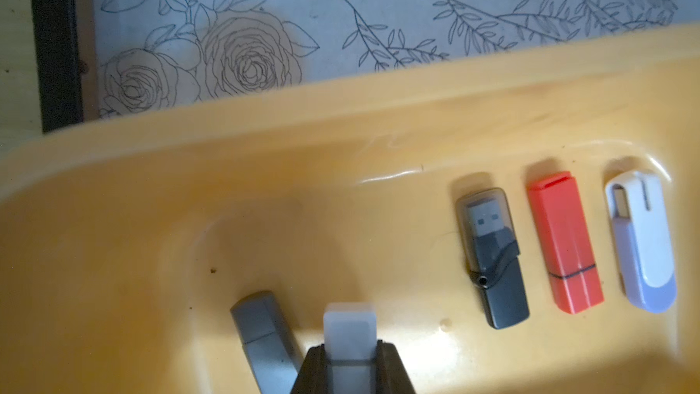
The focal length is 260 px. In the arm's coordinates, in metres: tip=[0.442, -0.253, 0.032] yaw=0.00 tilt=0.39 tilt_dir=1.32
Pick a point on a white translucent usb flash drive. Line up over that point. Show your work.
White translucent usb flash drive: pixel (349, 327)
Where the gripper would land: (345, 353)
Gap right in the image ≈ 0.001 m
Gap up in the image ≈ 0.013 m
Image right, in the arm's axes = (cos(yaw), sin(yaw)) = (cos(0.00), sin(0.00)) = (1.000, 0.000)
Image up, in the arm's axes = (-sin(yaw), cos(yaw)) = (0.000, 1.000)
Move = gap right × image right + gap up × image up = 0.001 × (1.000, 0.000) + 0.013 × (0.000, 1.000) = (0.001, 0.013) m
New position = tip + move = (0.442, -0.253) + (0.001, 0.013) = (0.443, -0.240) m
Distance to move = √(0.001² + 0.013²) = 0.013 m
Lined up before the move (within 0.02 m)? 0.013 < 0.02, so yes
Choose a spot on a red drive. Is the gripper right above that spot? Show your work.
Red drive: pixel (563, 244)
Where the gripper would land: (345, 353)
Gap right in the image ≈ 0.089 m
Gap up in the image ≈ 0.034 m
Image right, in the arm's axes = (cos(yaw), sin(yaw)) = (cos(0.00), sin(0.00)) = (1.000, 0.000)
Image up, in the arm's axes = (-sin(yaw), cos(yaw)) = (0.000, 1.000)
Move = gap right × image right + gap up × image up = 0.089 × (1.000, 0.000) + 0.034 × (0.000, 1.000) = (0.089, 0.034) m
New position = tip + move = (0.442, -0.253) + (0.089, 0.034) = (0.531, -0.219) m
Distance to move = √(0.089² + 0.034²) = 0.095 m
Lined up (within 0.02 m)? 0.095 ≥ 0.02, so no
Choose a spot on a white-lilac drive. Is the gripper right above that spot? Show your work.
White-lilac drive: pixel (642, 239)
Where the gripper would land: (345, 353)
Gap right in the image ≈ 0.122 m
Gap up in the image ≈ 0.035 m
Image right, in the arm's axes = (cos(yaw), sin(yaw)) = (cos(0.00), sin(0.00)) = (1.000, 0.000)
Image up, in the arm's axes = (-sin(yaw), cos(yaw)) = (0.000, 1.000)
Move = gap right × image right + gap up × image up = 0.122 × (1.000, 0.000) + 0.035 × (0.000, 1.000) = (0.122, 0.035) m
New position = tip + move = (0.442, -0.253) + (0.122, 0.035) = (0.564, -0.218) m
Distance to move = √(0.122² + 0.035²) = 0.127 m
Lined up (within 0.02 m)? 0.127 ≥ 0.02, so no
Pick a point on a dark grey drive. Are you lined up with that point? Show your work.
Dark grey drive: pixel (495, 263)
Where the gripper would land: (345, 353)
Gap right in the image ≈ 0.061 m
Gap up in the image ≈ 0.027 m
Image right, in the arm's axes = (cos(yaw), sin(yaw)) = (cos(0.00), sin(0.00)) = (1.000, 0.000)
Image up, in the arm's axes = (-sin(yaw), cos(yaw)) = (0.000, 1.000)
Move = gap right × image right + gap up × image up = 0.061 × (1.000, 0.000) + 0.027 × (0.000, 1.000) = (0.061, 0.027) m
New position = tip + move = (0.442, -0.253) + (0.061, 0.027) = (0.503, -0.226) m
Distance to move = √(0.061² + 0.027²) = 0.067 m
Lined up (within 0.02 m)? 0.067 ≥ 0.02, so no
